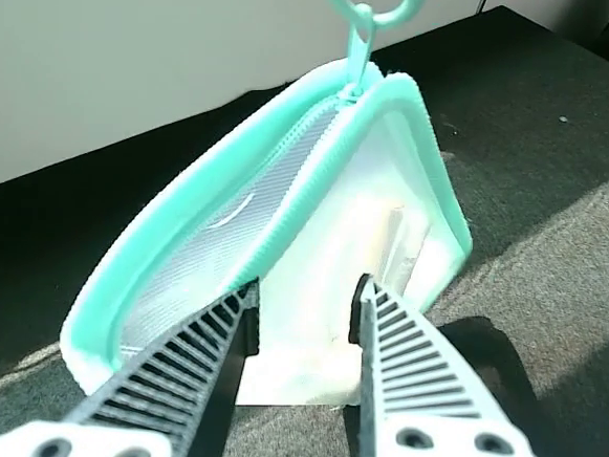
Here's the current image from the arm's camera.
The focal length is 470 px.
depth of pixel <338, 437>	28.8cm
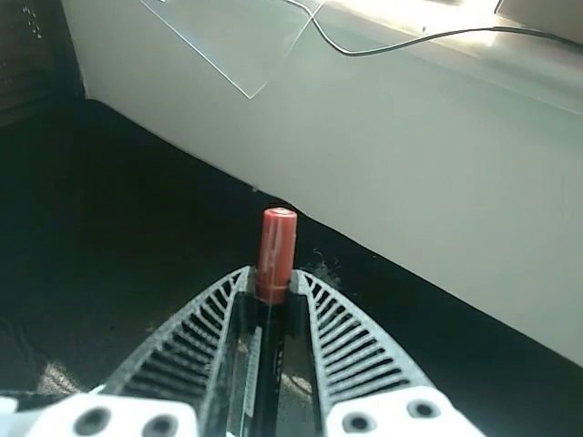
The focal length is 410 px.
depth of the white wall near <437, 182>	38.8cm
